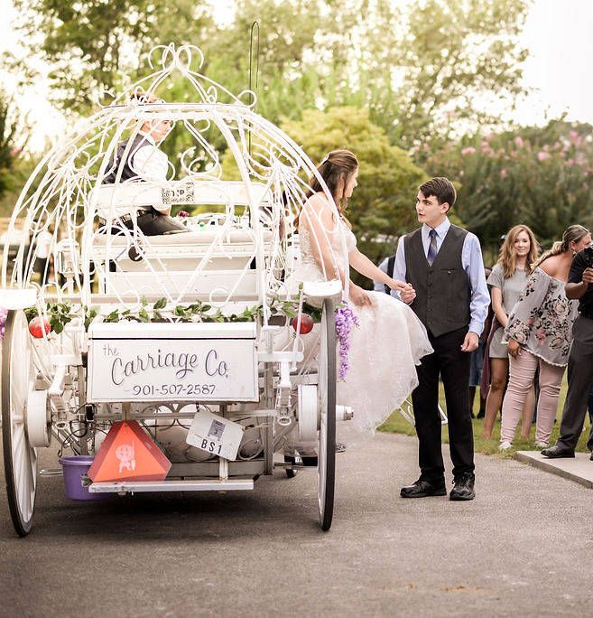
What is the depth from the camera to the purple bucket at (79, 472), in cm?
756.6
